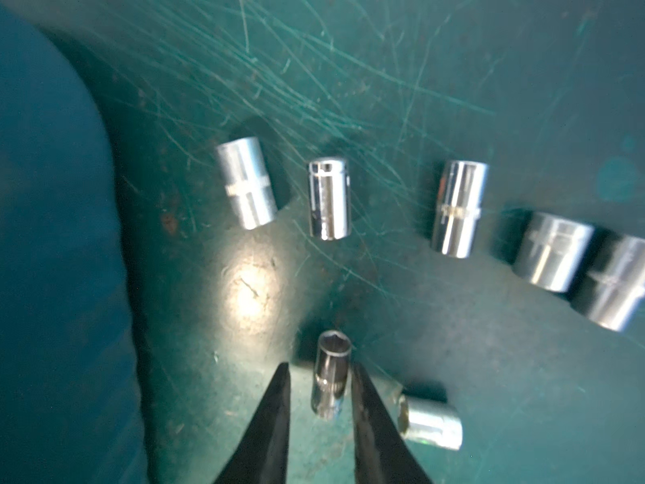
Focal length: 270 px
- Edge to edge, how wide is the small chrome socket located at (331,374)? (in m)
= 0.012
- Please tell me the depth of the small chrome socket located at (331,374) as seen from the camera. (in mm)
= 90
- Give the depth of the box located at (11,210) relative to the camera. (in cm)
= 5.5
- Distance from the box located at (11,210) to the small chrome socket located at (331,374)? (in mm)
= 90
